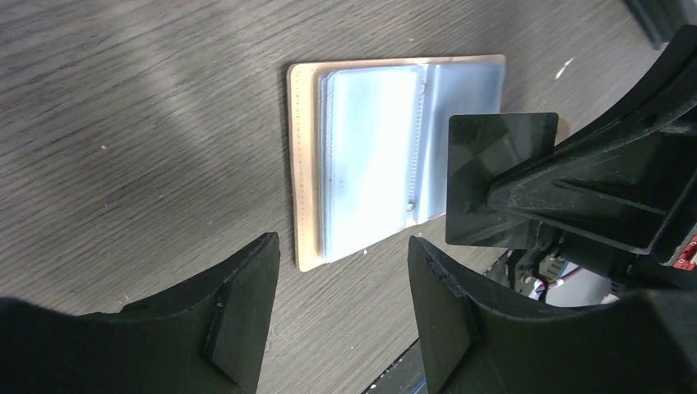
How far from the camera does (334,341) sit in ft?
0.77

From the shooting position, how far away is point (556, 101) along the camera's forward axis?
0.30 m

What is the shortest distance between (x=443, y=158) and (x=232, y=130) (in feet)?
0.43

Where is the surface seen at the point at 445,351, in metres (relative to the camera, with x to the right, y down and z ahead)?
(0.025, 0.040, 0.092)

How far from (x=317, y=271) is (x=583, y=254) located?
1.020ft

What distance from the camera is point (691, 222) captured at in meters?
0.15

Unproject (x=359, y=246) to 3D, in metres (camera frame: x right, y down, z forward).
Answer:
(0.006, 0.027, 0.198)

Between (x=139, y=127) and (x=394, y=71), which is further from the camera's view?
(x=394, y=71)

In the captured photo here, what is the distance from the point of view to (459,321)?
80 millimetres

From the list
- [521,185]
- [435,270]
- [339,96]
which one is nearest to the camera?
[435,270]

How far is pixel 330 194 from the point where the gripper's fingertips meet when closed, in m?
0.03

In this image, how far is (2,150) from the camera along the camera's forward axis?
0.10m

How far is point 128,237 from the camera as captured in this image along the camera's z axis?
0.13 m

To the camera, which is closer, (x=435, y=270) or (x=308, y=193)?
(x=435, y=270)

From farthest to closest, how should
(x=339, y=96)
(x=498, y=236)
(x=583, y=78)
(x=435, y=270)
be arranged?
(x=583, y=78) → (x=498, y=236) → (x=339, y=96) → (x=435, y=270)

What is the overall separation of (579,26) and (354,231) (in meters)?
0.26

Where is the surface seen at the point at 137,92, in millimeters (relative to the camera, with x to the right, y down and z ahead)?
(-71, -36, 119)

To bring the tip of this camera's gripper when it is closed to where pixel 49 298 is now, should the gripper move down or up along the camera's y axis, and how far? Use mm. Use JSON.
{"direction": "down", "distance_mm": 18}

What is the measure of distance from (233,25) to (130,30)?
3.4 cm

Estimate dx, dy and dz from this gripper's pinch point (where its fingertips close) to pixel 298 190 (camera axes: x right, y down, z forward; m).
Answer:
(-0.020, -0.022, 0.019)

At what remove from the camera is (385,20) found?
0.554 ft

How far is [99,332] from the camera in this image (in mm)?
45

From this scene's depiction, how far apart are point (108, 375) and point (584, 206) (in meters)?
0.21

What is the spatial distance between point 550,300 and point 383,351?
0.31 meters

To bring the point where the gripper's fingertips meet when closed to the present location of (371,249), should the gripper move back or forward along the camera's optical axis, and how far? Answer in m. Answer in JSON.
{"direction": "forward", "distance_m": 0.074}

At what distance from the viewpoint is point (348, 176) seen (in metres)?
0.18
